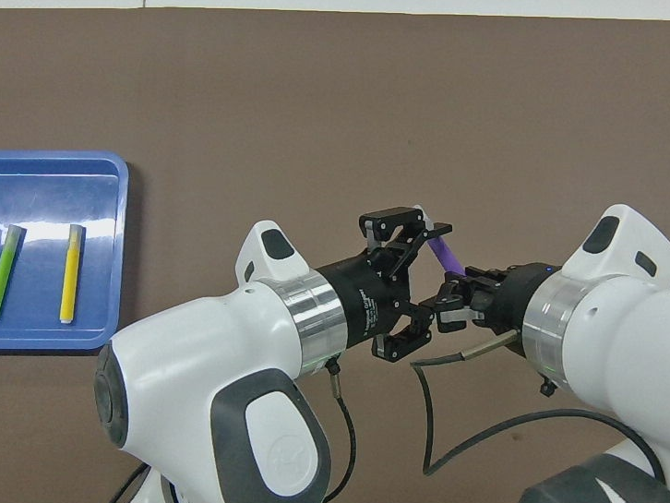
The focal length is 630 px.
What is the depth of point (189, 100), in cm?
91.3
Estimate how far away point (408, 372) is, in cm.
86.0
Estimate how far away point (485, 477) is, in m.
0.844
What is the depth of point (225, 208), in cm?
89.0
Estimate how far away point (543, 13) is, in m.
0.937
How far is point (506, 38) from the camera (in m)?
0.932
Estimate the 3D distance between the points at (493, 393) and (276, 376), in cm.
46.7
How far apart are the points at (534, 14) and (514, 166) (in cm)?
23.5
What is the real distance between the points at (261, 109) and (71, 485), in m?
0.566
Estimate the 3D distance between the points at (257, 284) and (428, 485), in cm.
47.0
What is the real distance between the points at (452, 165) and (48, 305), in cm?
58.7
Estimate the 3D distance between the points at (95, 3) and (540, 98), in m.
0.669
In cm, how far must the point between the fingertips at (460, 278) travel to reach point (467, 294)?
5.3
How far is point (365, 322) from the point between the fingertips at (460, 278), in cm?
12.4
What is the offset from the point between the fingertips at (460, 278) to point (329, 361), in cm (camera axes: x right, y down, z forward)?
-11.6, 6.5, -10.5
